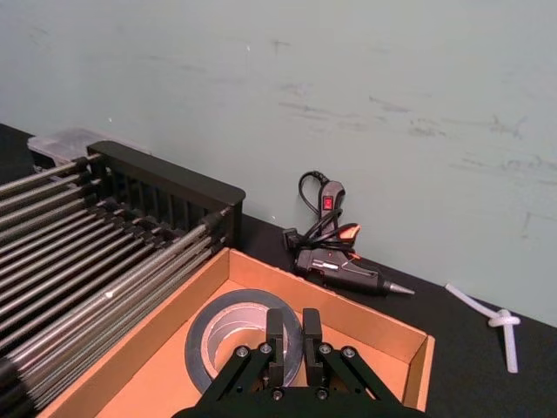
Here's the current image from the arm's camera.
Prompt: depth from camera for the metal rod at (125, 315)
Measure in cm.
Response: 25.3 cm

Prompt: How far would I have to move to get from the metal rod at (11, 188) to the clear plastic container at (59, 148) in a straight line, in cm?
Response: 17.1 cm

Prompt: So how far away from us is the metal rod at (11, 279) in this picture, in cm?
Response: 31.2 cm

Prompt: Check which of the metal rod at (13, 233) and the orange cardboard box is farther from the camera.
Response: The metal rod

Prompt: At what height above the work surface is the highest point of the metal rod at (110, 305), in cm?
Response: 7.9 cm

